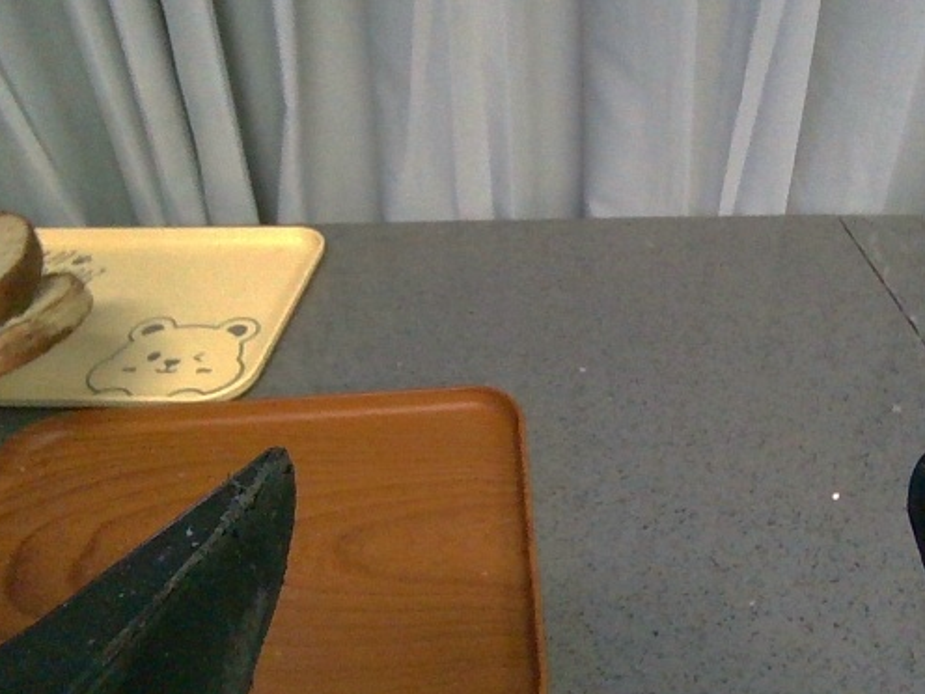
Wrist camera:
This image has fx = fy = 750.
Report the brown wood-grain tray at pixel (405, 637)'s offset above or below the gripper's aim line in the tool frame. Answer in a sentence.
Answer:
For the arm to point straight at the brown wood-grain tray at pixel (405, 637), its up/down shift in the gripper frame is 23.2 cm down.
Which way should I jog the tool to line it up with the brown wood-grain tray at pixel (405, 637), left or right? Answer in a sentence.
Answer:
Measured against the claw, the brown wood-grain tray at pixel (405, 637) lies left.
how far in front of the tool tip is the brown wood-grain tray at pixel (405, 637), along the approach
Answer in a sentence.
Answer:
Only counting the approach direction, the brown wood-grain tray at pixel (405, 637) is forward of the fingertip plane by 14.1 cm.
